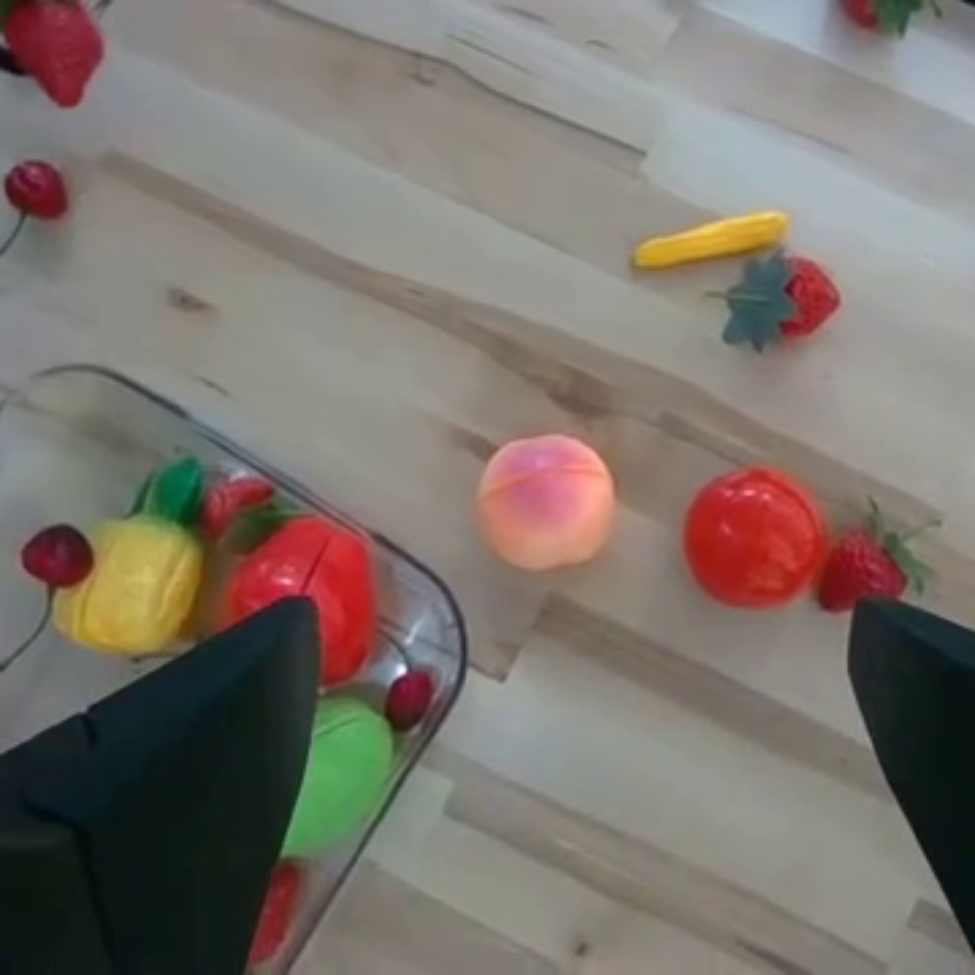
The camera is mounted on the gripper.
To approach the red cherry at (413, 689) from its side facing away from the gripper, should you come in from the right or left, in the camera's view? left
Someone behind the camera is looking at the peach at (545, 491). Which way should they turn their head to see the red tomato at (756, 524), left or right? right
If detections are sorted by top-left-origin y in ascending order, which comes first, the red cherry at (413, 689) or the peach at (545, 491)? the peach
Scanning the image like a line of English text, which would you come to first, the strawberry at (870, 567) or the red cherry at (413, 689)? the red cherry
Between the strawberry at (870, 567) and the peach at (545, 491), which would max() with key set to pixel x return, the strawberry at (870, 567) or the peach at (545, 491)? the strawberry
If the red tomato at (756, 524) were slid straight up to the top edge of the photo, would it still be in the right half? yes
